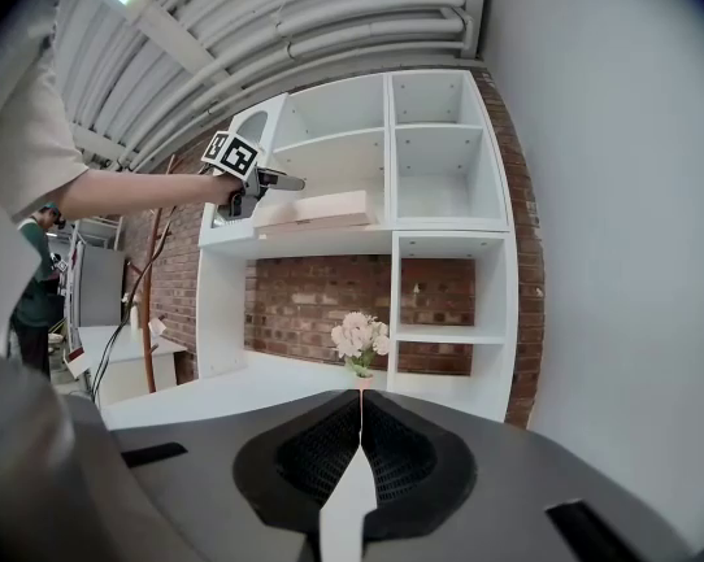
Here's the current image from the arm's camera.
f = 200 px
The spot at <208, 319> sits 67.0cm from the camera.
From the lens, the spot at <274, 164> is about 62.6cm away.
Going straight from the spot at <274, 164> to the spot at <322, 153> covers 17.3cm.
